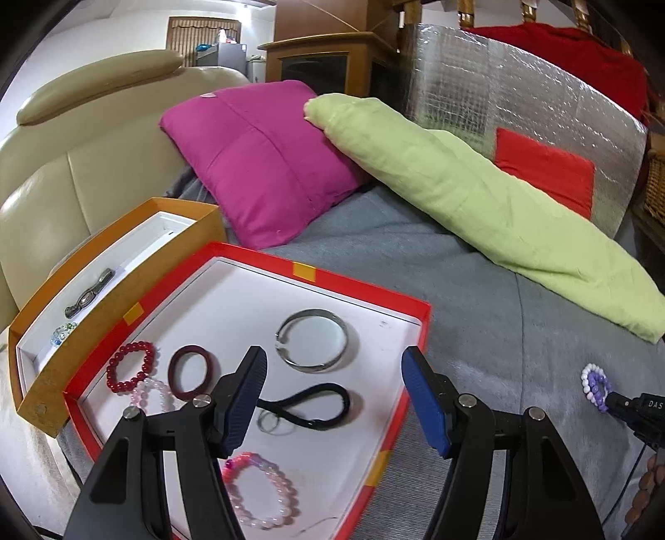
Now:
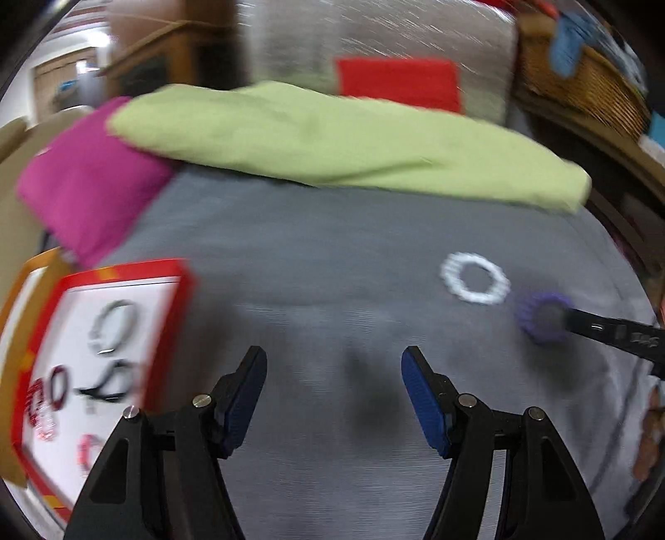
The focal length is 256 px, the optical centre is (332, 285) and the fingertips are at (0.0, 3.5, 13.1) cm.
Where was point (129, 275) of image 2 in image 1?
[337, 286]
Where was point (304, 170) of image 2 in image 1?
[498, 248]
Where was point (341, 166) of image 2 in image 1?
[525, 257]
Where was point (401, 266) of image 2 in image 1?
[560, 363]
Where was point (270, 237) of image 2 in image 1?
[473, 304]
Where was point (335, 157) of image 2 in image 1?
[523, 247]
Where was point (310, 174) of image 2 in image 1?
[501, 254]
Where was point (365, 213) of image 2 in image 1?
[536, 307]
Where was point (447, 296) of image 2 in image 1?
[582, 394]
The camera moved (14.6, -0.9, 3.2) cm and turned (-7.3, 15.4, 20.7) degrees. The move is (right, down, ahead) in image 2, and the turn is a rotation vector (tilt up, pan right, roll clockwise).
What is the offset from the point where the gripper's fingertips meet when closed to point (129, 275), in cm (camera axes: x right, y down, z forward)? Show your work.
Match in image 1: (337, 286)
Lens distortion: too large to triangulate
Depth ≈ 19.8 cm
Right of the camera ≈ -20.5 cm
Down from the camera ≈ -1.0 cm
From the fingertips = (right, down, depth) - fingertips = (-20.5, -1.0, 19.8) - (0.0, 3.5, 13.1) = (-20.5, -4.5, 6.7) cm
Between the fingers? no
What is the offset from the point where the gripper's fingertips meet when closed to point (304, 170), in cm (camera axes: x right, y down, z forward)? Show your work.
Match in image 1: (498, 248)
Lens distortion: too large to triangulate
Depth ≈ 31.6 cm
Right of the camera ≈ -3.7 cm
Down from the camera ≈ -15.4 cm
From the fingertips = (right, down, depth) - fingertips = (-3.7, -15.4, 31.6) - (0.0, 3.5, 13.1) = (-3.7, -18.9, 18.5) cm
Between the fingers? no
